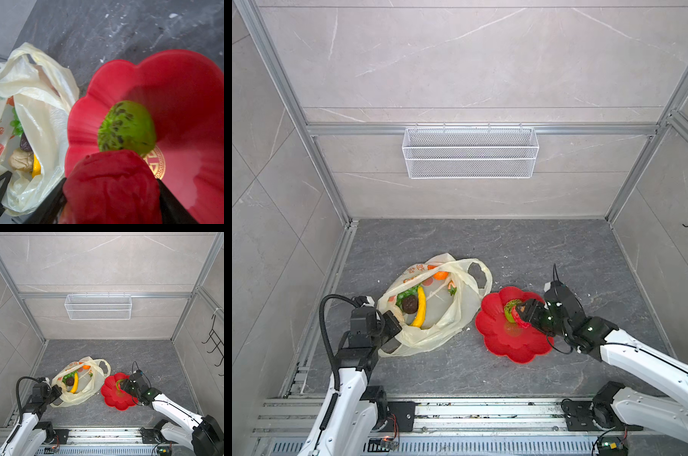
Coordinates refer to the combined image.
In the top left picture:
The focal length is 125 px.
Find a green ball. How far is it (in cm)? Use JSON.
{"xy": [127, 126], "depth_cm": 12.5}
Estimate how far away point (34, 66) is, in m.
0.238
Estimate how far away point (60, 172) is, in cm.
26.2
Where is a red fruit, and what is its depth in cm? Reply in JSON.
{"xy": [111, 180], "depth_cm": 6.8}
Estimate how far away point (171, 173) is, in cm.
15.9
